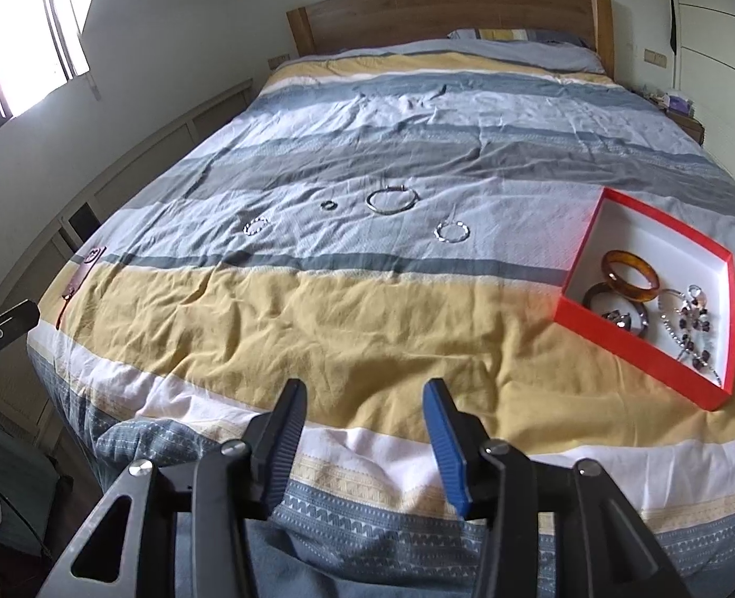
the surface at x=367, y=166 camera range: 52.2 cm.
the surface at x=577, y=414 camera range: 19.8 cm.
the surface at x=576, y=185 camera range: 38.4 cm.
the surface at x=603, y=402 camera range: 19.8 cm.
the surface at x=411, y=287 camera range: 32.0 cm.
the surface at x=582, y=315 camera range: 23.3 cm.
